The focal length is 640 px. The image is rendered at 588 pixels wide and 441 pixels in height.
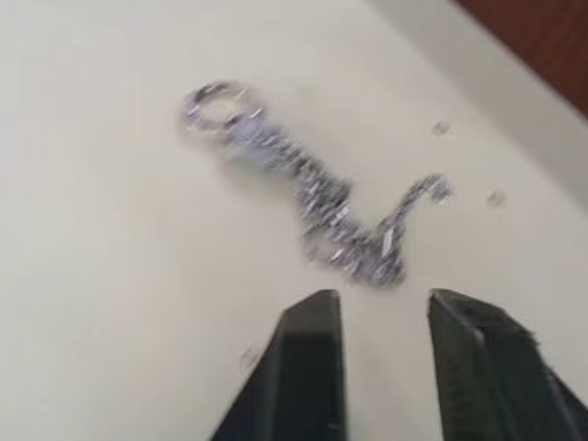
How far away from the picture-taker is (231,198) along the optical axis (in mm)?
155

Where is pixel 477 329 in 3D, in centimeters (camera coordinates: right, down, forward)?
(2.3, 1.4, 7.8)

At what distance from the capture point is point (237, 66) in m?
0.174

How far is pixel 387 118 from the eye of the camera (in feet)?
0.543

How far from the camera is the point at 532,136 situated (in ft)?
0.535

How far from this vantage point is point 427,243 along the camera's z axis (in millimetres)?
147

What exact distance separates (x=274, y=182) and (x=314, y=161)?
0.037 feet

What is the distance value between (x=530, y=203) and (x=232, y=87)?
8.2cm

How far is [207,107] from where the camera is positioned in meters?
0.167

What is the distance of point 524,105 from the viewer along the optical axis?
168 mm

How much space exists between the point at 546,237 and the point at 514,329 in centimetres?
7.8

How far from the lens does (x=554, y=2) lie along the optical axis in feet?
0.525

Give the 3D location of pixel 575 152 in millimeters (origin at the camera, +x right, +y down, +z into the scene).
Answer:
(72, -18, 160)

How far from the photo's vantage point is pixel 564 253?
0.146 m

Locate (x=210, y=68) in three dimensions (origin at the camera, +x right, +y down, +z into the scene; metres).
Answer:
(-0.022, -0.041, 0.174)

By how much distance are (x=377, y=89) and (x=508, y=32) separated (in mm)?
42

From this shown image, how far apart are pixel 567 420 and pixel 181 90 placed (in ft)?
0.437
